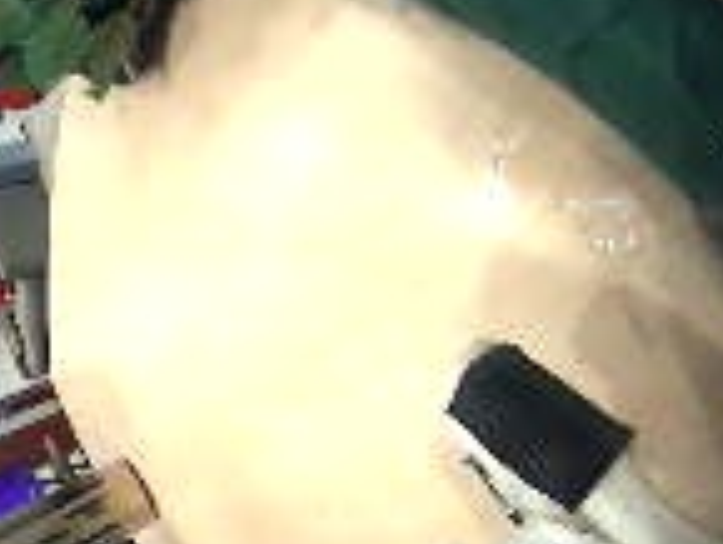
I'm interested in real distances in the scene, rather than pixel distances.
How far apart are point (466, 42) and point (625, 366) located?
106 mm

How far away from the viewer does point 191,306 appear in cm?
22.1

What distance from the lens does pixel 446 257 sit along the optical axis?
0.417 feet

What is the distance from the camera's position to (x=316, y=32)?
0.14m

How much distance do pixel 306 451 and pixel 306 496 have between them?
3.5 centimetres

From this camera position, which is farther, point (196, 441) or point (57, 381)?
point (57, 381)

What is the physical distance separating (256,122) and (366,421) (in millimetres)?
142

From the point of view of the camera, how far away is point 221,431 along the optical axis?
0.23 meters

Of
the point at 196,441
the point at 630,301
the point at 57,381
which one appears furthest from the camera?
the point at 57,381

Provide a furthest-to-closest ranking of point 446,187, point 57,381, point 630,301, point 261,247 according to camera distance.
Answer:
point 57,381 → point 261,247 → point 446,187 → point 630,301

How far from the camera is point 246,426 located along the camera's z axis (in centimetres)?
21.1

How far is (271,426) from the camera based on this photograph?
0.645 feet

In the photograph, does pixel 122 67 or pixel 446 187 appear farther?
pixel 122 67

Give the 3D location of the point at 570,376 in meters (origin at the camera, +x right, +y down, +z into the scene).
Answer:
(0.066, 0.029, 0.108)

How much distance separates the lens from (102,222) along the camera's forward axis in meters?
0.28

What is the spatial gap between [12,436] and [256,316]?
4.53 metres

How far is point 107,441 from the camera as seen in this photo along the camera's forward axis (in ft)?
1.45

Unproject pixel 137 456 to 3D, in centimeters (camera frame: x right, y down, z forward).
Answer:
(-26.7, 21.5, 36.5)

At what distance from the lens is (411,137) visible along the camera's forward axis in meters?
0.13

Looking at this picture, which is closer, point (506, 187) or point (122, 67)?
point (506, 187)

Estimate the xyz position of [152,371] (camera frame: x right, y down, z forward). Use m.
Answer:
(-0.174, 0.079, 0.277)

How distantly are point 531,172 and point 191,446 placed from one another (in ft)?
0.97

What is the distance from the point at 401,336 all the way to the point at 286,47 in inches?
4.97
